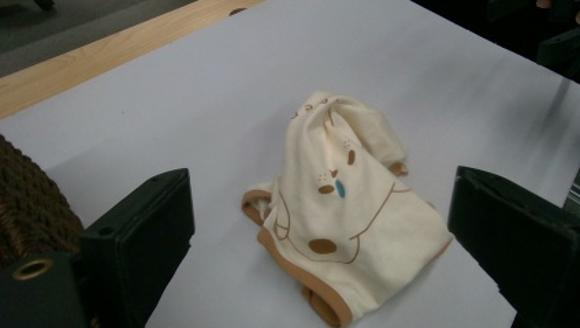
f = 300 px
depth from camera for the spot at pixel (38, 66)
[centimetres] ~39.1cm
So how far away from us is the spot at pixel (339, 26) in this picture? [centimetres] ~47.2cm
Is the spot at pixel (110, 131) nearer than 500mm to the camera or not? yep
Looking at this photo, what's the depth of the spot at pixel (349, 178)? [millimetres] ~243mm
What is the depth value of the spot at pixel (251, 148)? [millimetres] ~330mm
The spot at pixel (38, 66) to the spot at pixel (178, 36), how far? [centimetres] ~18.5cm
